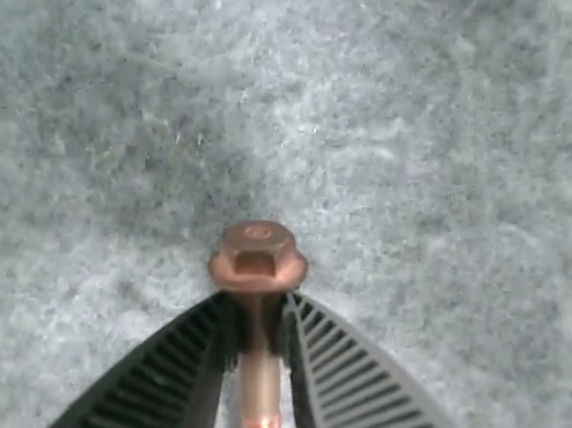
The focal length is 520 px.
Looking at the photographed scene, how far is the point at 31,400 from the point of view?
5.53 inches

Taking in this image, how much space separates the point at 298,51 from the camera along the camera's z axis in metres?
0.14

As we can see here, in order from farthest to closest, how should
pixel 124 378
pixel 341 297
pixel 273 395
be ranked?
pixel 341 297 → pixel 273 395 → pixel 124 378

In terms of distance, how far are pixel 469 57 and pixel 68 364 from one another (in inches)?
5.46

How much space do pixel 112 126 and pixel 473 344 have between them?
11.7 cm

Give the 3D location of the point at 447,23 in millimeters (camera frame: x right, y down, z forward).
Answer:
(45, -53, 146)

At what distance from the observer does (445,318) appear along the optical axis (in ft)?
0.49

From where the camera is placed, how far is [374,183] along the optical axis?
0.15 metres

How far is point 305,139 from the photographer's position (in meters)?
0.14

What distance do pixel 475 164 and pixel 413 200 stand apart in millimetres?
20

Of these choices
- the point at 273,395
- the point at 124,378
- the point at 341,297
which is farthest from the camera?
the point at 341,297

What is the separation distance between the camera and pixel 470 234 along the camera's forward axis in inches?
5.85

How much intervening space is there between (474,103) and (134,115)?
0.09 meters

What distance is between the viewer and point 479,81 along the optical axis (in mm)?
147

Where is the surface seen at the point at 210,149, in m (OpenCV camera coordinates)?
(-0.021, -0.018, 0.142)

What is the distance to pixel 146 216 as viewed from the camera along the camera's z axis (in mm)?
141

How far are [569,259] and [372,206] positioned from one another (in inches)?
2.31

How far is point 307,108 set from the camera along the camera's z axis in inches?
5.67

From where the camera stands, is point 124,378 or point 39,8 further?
point 39,8

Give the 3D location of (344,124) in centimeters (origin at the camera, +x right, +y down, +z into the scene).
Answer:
(1.6, -2.5, 14.5)

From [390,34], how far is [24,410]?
0.470ft

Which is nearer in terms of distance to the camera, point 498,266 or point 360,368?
point 360,368

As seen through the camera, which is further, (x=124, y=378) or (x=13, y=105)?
(x=13, y=105)
